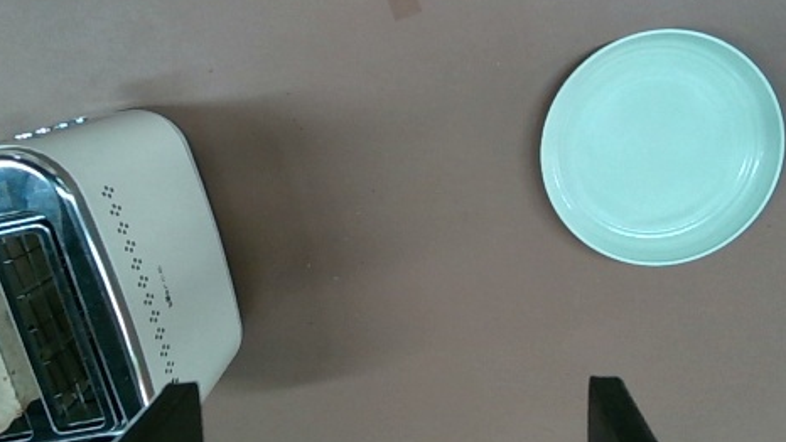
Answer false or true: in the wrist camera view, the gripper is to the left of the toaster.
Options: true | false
false

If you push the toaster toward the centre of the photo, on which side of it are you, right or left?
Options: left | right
left

